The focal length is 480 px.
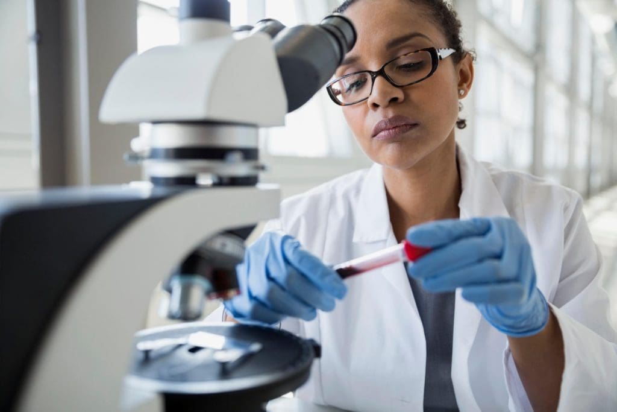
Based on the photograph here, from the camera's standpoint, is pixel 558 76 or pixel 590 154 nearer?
pixel 558 76

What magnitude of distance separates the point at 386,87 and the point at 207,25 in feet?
2.00

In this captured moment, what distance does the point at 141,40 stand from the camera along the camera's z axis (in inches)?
53.4

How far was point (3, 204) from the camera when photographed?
0.35m

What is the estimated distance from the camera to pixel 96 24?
1182 mm

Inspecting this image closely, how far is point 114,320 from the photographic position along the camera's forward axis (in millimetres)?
376

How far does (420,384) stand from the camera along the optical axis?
39.7 inches

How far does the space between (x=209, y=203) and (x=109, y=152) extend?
90 centimetres

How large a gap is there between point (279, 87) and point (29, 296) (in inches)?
12.2

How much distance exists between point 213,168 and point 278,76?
13cm

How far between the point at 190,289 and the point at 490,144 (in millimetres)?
6286

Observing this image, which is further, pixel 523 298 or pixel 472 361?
pixel 472 361

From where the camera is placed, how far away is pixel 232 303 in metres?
0.84

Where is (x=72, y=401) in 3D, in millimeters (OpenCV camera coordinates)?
(-177, 146, 356)

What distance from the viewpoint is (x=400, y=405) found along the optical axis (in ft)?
3.32

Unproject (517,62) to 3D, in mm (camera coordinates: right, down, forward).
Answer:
(2685, -1844, 6133)

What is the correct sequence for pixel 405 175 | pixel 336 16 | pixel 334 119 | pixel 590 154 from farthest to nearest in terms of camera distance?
1. pixel 590 154
2. pixel 334 119
3. pixel 405 175
4. pixel 336 16

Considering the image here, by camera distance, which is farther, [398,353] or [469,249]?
[398,353]

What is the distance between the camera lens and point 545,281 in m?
1.08

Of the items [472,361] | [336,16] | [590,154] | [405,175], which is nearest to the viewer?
[336,16]

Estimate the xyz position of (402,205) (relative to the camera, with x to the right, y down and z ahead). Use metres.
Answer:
(0.25, 0.00, 1.26)

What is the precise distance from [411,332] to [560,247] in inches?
15.6

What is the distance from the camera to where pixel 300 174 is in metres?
2.71
